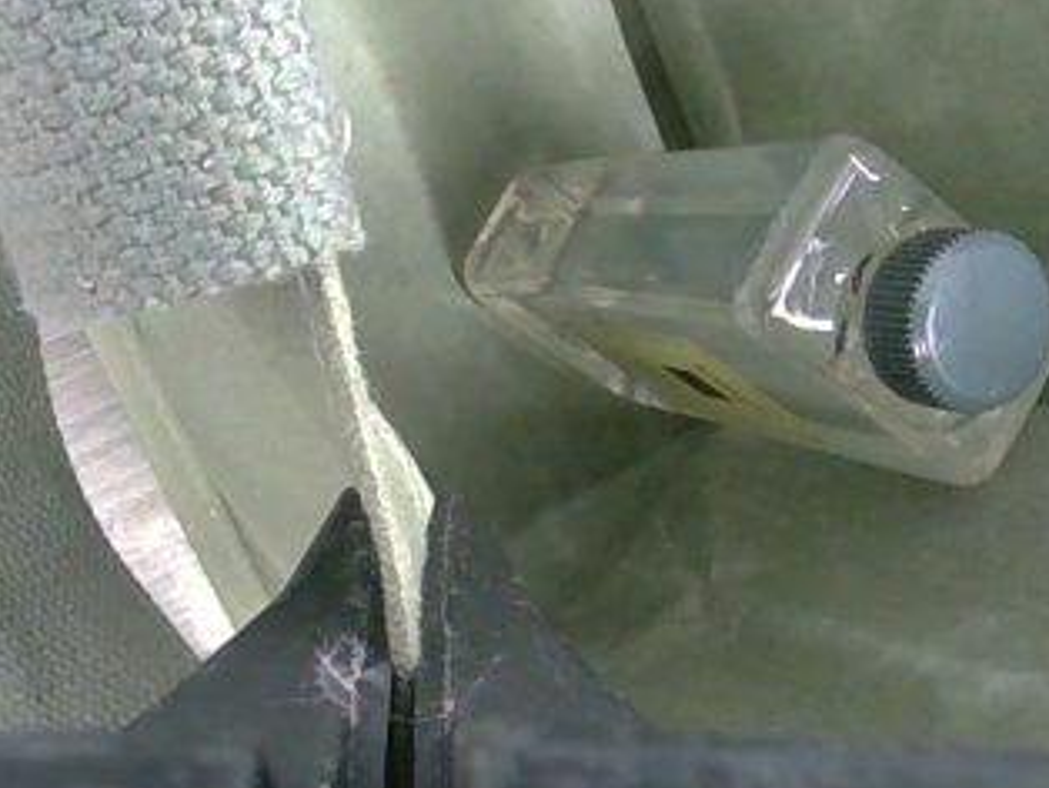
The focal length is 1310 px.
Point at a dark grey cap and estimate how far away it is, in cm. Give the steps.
Position in the image: (960, 302)
Opposite edges: (960, 232), (960, 412)
Size in the image = 412 - 232 = 180 px
Real size ~ 3.4 cm
Depth = focal length * real size / size in the image = 1310 * 3.4 / 180 = 24.7 cm
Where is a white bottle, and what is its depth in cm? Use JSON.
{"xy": [780, 292], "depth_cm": 25.1}
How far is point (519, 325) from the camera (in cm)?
38.9
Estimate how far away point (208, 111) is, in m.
0.097
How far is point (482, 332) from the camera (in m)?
0.400
